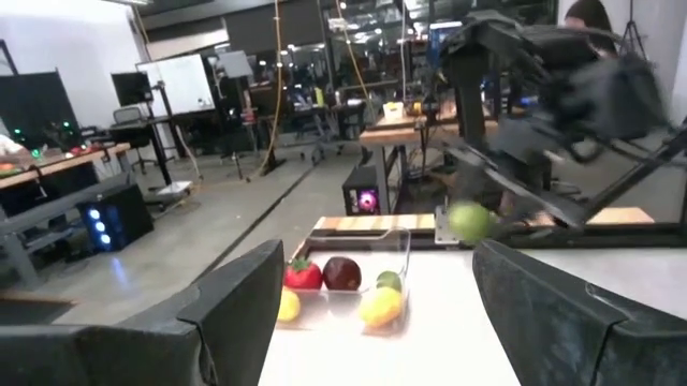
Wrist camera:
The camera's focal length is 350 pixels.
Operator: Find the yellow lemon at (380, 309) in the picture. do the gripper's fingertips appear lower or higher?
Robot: higher
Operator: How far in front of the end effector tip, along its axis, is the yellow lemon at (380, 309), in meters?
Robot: ~0.336 meters
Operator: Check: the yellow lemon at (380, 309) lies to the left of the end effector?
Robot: no
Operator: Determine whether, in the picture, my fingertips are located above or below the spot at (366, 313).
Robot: above
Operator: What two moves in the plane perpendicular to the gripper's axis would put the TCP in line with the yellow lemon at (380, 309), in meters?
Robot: right by 0.039 meters / down by 0.282 meters
